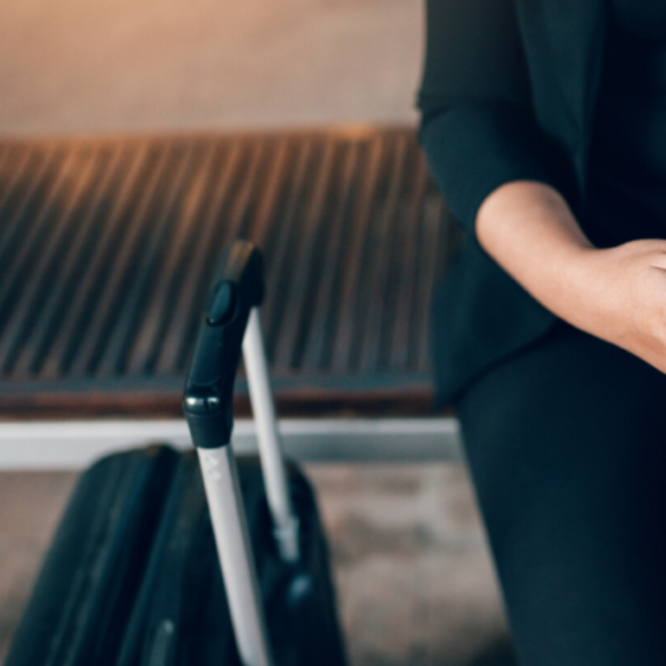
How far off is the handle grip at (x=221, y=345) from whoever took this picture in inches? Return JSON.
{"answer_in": 31.1}
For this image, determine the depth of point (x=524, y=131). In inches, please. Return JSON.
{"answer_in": 42.3}
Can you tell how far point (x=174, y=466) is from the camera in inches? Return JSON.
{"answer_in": 42.6}
